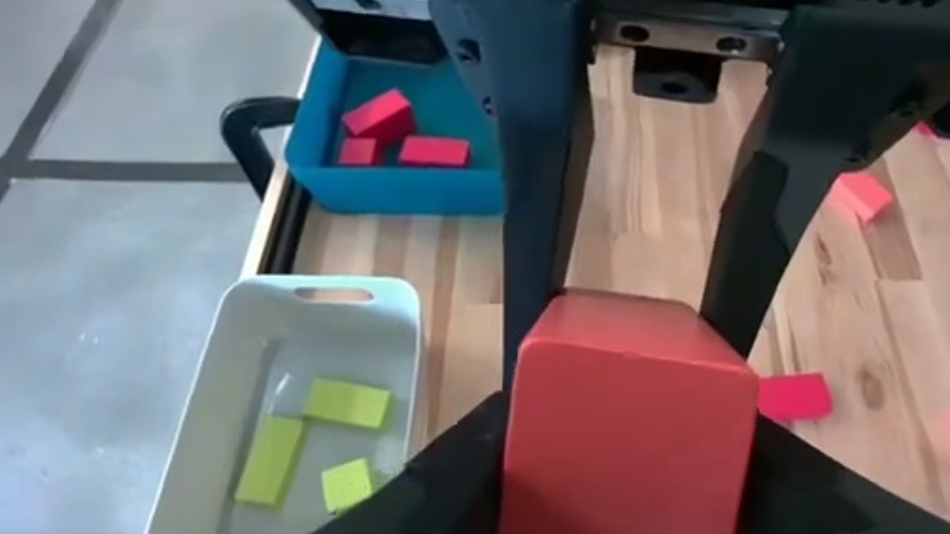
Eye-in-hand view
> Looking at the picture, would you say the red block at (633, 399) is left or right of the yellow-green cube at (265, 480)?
right
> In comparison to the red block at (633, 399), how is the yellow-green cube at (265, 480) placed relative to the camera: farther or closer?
farther
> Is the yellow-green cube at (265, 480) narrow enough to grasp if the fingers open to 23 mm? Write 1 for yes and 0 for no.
0
